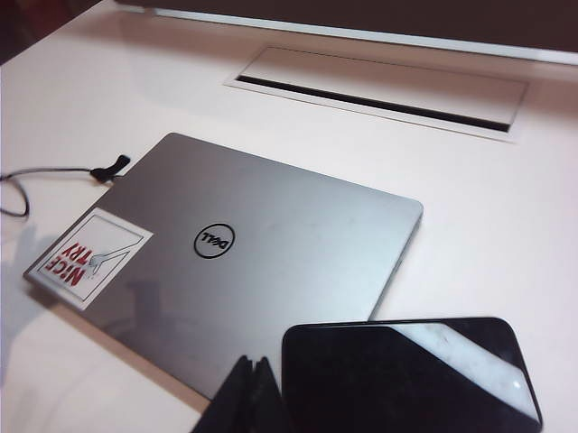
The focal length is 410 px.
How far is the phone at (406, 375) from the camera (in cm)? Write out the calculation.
Physical size: about 16.3 cm
Edges: (282, 375), (528, 375)
Size in pixels = 528 - 282 = 246 px
Depth = focal length * physical size / size in pixels = 410 * 16.3 / 246 = 27.2 cm
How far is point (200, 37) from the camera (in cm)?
71.5
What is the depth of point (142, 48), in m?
0.73
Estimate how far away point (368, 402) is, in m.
0.27
